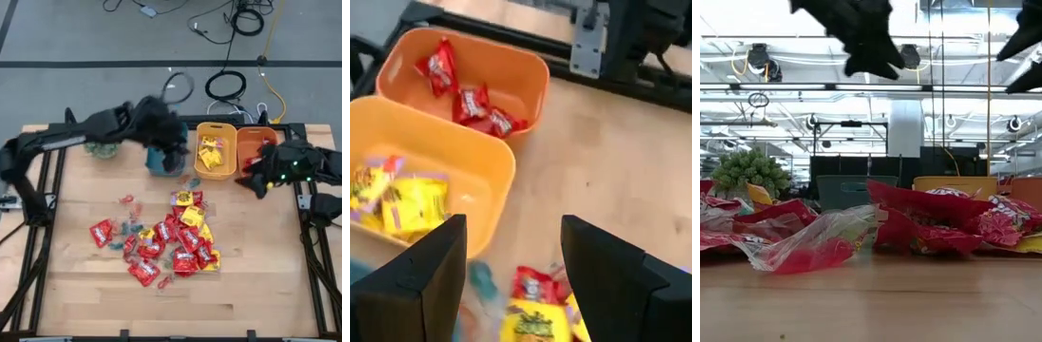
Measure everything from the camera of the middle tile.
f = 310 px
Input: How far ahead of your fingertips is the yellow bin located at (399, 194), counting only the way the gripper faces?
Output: ~22.9 centimetres
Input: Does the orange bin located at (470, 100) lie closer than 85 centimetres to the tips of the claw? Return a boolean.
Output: True
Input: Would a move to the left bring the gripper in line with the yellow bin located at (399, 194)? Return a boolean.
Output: True
